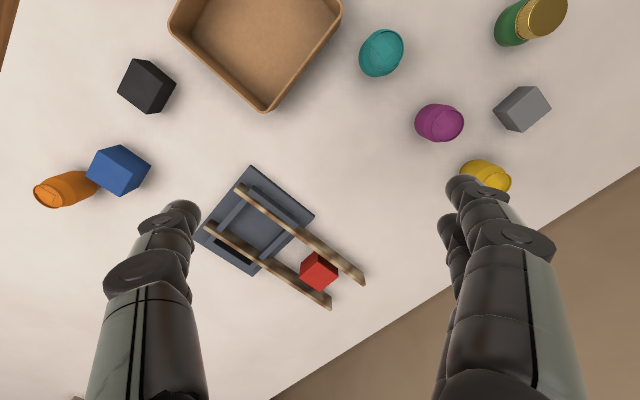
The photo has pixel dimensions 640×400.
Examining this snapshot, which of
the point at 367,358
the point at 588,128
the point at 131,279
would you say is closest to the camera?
the point at 131,279

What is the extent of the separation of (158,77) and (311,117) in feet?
0.628

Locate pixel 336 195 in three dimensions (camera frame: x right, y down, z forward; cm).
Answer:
(2.7, -0.7, 37.6)

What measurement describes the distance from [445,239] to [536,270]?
64mm

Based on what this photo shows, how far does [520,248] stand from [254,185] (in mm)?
337

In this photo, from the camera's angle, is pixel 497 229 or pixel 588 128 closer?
pixel 497 229

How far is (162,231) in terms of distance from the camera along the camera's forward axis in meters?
0.096

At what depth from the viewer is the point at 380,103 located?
0.316m

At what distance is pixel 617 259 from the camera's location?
3.014 feet

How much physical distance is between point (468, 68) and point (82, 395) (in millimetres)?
1172

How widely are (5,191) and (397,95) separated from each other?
63.4 cm

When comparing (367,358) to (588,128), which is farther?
(367,358)

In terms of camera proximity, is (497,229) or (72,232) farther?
(72,232)

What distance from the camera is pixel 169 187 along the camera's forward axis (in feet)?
1.224

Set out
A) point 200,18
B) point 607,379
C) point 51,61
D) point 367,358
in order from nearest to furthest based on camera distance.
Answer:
point 200,18 → point 51,61 → point 607,379 → point 367,358

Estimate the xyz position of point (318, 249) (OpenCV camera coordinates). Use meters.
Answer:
(-0.002, 0.082, 0.385)

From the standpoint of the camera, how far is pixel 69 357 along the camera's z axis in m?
0.575

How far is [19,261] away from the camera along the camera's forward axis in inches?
17.43

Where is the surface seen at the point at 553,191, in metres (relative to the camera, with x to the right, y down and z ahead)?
(0.371, -0.014, 0.369)

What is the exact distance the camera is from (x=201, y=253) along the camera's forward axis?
430 millimetres

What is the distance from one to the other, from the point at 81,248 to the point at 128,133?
263 millimetres

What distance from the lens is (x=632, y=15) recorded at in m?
0.272

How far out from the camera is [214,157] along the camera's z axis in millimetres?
351
